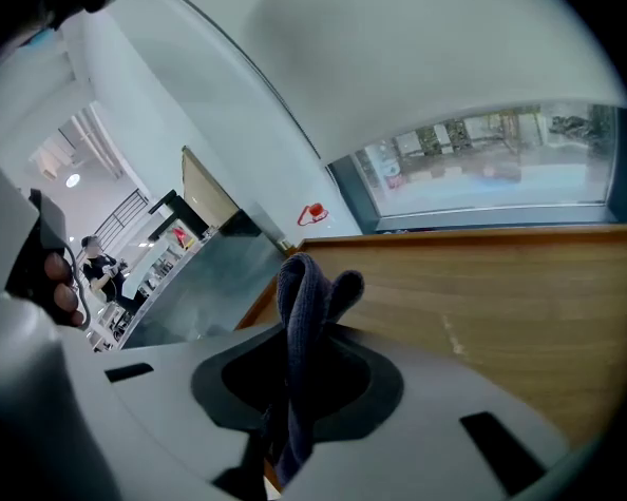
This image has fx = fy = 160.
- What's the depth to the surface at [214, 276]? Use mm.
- About 242 millimetres.
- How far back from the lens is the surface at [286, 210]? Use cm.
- About 34.6 centimetres.
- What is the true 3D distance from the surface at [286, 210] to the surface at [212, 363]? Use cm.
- About 32.5 centimetres.
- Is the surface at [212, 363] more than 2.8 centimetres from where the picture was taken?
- Yes.
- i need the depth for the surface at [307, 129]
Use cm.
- About 32.7 centimetres.
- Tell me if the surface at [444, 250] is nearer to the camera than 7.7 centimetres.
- No.
